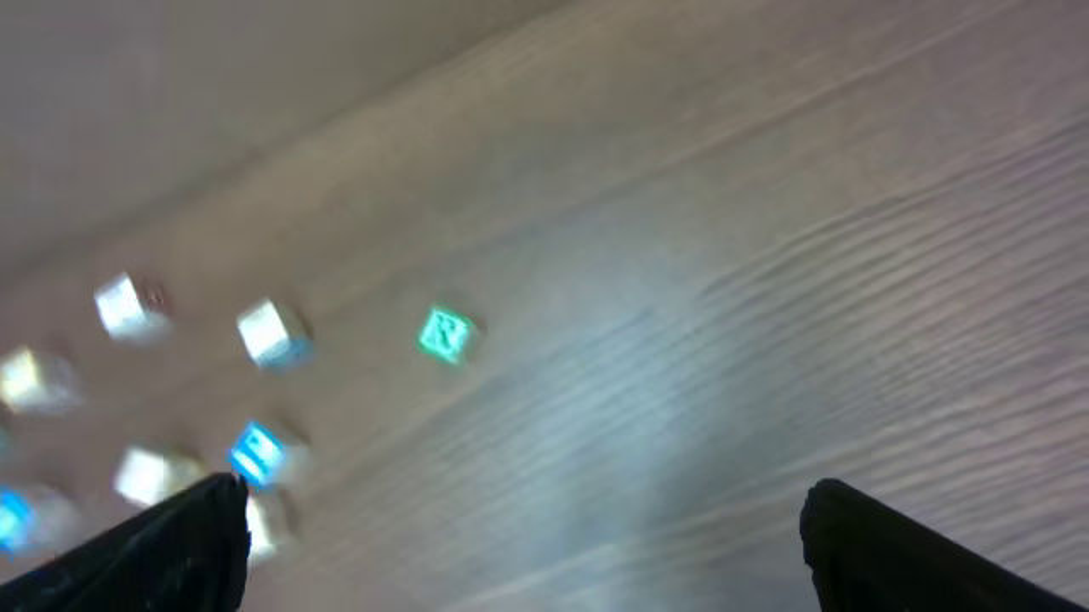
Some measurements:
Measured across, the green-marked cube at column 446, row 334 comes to 32 mm.
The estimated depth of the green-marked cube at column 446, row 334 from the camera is 345 mm.
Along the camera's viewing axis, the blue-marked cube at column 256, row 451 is 347 mm out.
